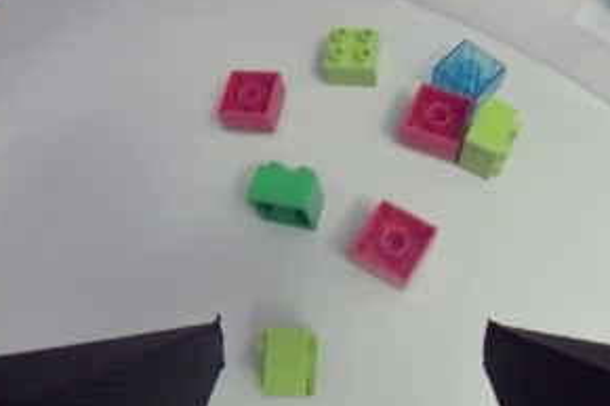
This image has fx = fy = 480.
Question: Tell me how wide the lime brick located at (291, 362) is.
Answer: The span of the lime brick located at (291, 362) from edge to edge is 2.6 cm.

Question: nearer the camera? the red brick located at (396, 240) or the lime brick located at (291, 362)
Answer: Checking the red brick located at (396, 240) against the lime brick located at (291, 362), the one with less depth is the lime brick.

